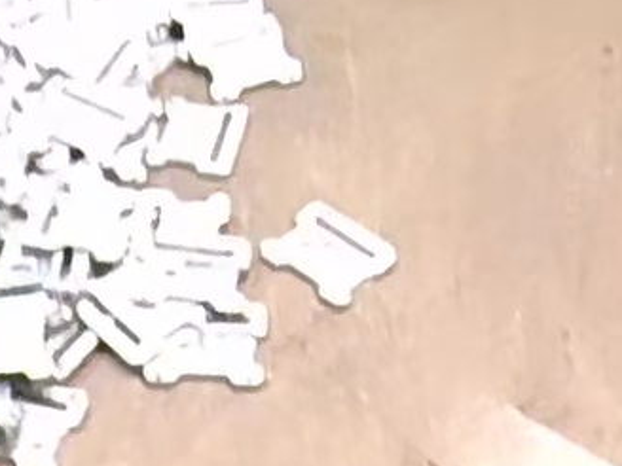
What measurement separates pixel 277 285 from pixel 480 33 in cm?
22.3

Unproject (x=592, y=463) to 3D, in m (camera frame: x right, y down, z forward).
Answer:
(0.117, 0.096, 0.533)

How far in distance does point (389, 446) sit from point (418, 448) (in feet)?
0.04

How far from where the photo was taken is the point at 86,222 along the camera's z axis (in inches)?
23.82

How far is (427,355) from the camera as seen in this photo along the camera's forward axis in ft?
1.87

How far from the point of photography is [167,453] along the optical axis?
0.54 m

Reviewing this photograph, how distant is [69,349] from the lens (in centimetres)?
55.7

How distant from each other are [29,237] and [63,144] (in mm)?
63

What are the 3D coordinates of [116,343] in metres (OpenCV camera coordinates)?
(-0.085, 0.049, 0.564)

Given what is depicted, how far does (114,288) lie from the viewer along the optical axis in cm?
57.9

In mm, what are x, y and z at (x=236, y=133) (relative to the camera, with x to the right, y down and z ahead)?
(-38, -51, 662)

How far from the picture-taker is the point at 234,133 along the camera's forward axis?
0.66 meters

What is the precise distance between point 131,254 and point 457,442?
0.17 meters

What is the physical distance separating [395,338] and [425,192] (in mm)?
96

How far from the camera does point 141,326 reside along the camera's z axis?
56.8 centimetres

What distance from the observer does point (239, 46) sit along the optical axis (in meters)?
0.70

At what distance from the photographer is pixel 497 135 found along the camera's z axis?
2.211 ft
